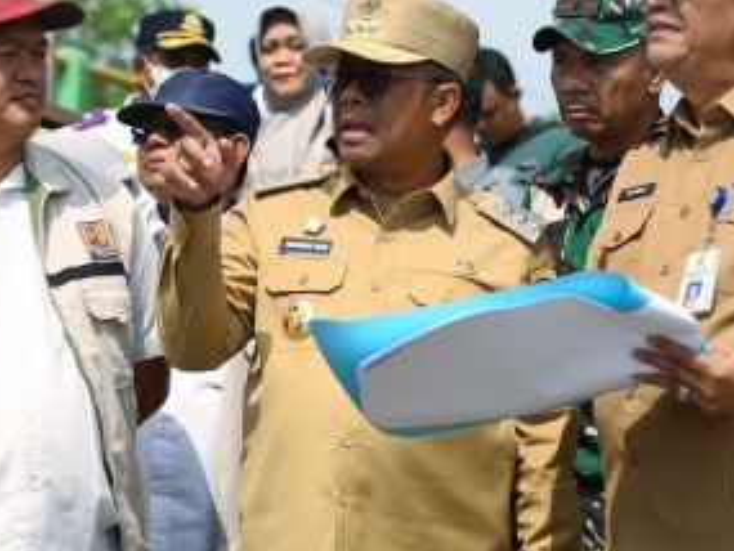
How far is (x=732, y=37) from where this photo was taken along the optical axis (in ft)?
13.9

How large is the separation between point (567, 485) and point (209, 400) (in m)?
1.39

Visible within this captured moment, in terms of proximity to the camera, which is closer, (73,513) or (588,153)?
(73,513)

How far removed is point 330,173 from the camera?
462 cm

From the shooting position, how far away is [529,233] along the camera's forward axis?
4.61 meters

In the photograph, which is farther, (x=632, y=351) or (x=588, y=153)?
(x=588, y=153)

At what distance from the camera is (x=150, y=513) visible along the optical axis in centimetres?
536

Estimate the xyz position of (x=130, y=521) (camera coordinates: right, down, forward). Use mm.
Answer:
(-493, 512, 4432)

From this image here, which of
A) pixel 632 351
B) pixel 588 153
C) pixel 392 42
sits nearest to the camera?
pixel 632 351

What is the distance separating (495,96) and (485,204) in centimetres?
207

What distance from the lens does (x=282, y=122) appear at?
23.8ft

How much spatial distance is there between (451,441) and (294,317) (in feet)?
1.39

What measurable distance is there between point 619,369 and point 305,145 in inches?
134

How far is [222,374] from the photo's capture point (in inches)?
216

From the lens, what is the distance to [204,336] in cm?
432

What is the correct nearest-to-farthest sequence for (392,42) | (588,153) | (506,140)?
(392,42) → (588,153) → (506,140)

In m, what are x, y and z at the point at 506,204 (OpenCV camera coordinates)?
(0.31, -0.16, 4.68)

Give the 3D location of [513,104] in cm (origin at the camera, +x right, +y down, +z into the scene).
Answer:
(48, -55, 677)

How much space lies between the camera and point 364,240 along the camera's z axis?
450 cm

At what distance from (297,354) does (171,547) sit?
1091 mm

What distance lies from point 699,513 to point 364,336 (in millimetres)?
769

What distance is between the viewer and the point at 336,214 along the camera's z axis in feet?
14.9

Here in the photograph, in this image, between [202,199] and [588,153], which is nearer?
[202,199]
